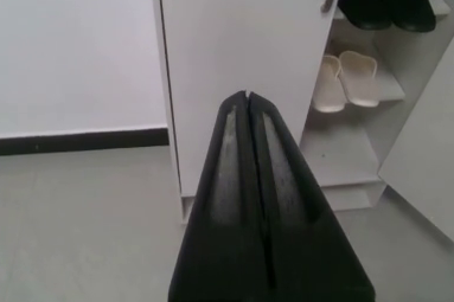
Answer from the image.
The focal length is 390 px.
Turning the picture 90 degrees anticlockwise into portrait, which half would hold the slipper, the top or bottom? Top.
Would the handle lead if the slipper and the handle got reeled in toward the camera together? Yes.
